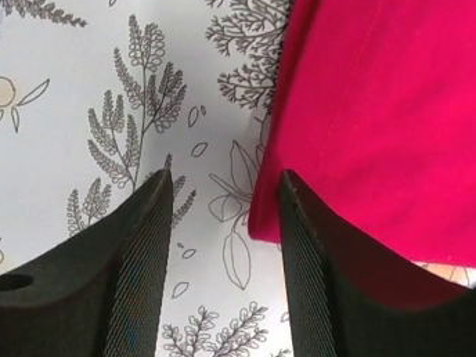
Query: How far to the left or right of where the gripper is pointing is the red cloth at pixel (472, 104)?
(A) 72 mm left
(B) 72 mm right
Result: (B) 72 mm right
Query: How far forward is the red cloth at pixel (472, 104), measured from the fingertips along where the gripper points?
(A) 11 mm
(B) 22 mm
Result: (B) 22 mm
